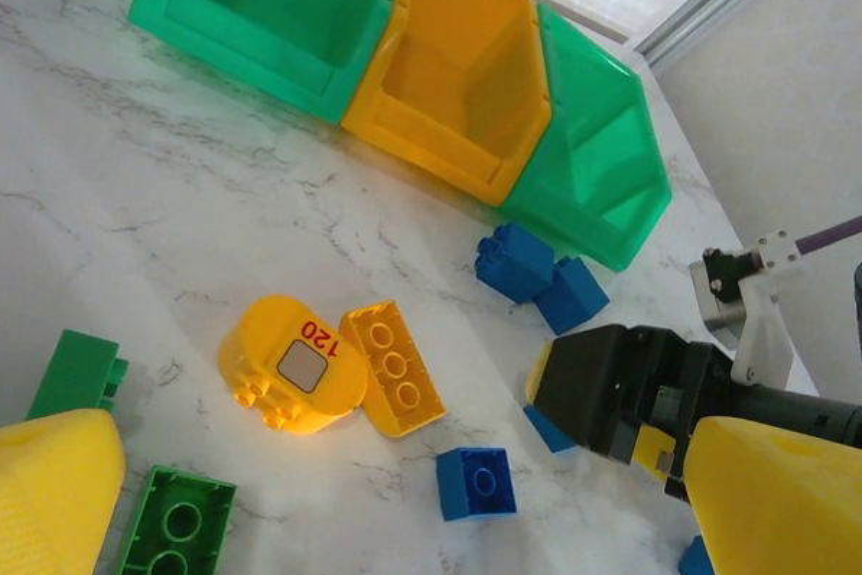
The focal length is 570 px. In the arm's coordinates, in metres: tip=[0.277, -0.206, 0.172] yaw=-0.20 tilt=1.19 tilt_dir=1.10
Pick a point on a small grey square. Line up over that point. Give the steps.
Small grey square: pixel (302, 364)
Where the gripper would land: (180, 543)
Error right in the picture ≈ 0.033 m
Error up in the picture ≈ 0.071 m
Picture right, in the arm's axes = (cos(yaw), sin(yaw)) = (cos(-0.20), sin(-0.20)) = (0.980, -0.199)
Picture up, in the arm's axes = (-sin(yaw), cos(yaw)) = (0.199, 0.980)
Move = error right × picture right + error up × picture up = 0.033 × (0.980, -0.199) + 0.071 × (0.199, 0.980) = (0.046, 0.063) m
Goal = tip + move = (0.277, -0.206) + (0.046, 0.063) = (0.323, -0.143) m
Distance to move = √(0.046² + 0.063²) = 0.078 m
Lined up already (within 0.02 m)? 0.078 ≥ 0.02, so no
